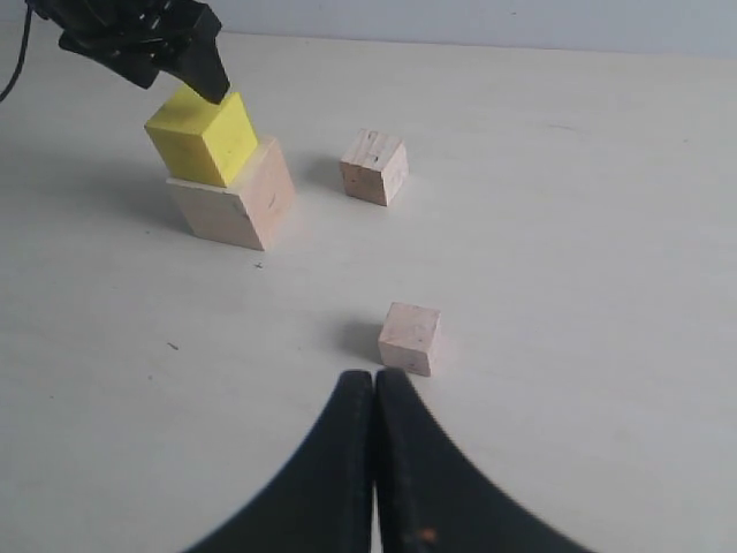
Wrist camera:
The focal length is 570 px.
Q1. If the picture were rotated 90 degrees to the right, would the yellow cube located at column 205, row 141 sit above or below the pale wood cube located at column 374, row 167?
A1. above

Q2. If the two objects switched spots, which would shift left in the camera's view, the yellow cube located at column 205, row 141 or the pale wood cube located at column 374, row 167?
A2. the pale wood cube

